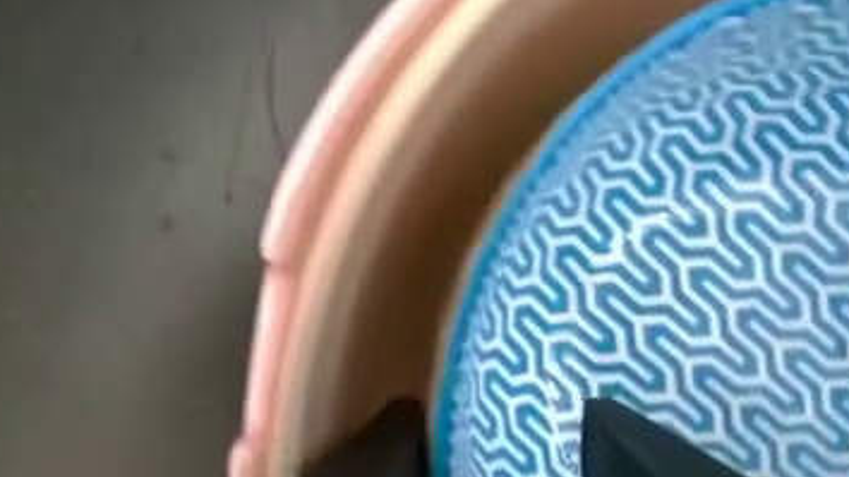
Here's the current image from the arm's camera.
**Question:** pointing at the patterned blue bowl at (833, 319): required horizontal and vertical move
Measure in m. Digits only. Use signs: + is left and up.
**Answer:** -0.046, 0.016

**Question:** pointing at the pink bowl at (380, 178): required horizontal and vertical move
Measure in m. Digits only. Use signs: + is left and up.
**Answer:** 0.016, 0.037

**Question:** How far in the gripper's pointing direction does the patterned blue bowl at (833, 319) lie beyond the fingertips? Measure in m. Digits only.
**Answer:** 0.006

